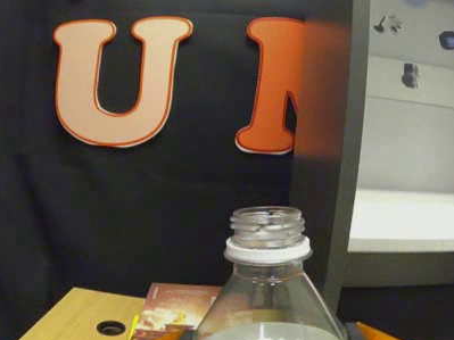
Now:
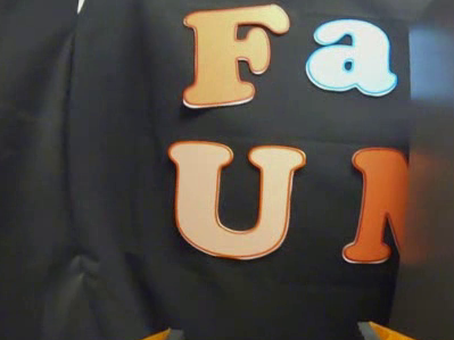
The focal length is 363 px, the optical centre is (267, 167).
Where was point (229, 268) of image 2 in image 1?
[110, 161]
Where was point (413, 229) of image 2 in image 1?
[309, 105]
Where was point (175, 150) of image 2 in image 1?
[60, 32]
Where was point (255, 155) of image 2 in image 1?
[138, 27]
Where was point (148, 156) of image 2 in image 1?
[36, 45]
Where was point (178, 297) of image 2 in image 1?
[60, 200]
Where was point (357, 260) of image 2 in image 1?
[254, 150]
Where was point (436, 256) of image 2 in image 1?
[317, 113]
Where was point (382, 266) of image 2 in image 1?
[285, 157]
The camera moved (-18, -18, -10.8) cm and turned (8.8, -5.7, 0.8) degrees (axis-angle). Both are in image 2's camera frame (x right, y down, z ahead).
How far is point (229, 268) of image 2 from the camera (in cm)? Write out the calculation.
Match in image 1: (110, 161)
Lens distortion: too large to triangulate
Depth ≈ 89.4 cm
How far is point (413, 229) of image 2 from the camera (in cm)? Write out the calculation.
Match in image 1: (309, 105)
Lens distortion: too large to triangulate
Depth ≈ 68.8 cm
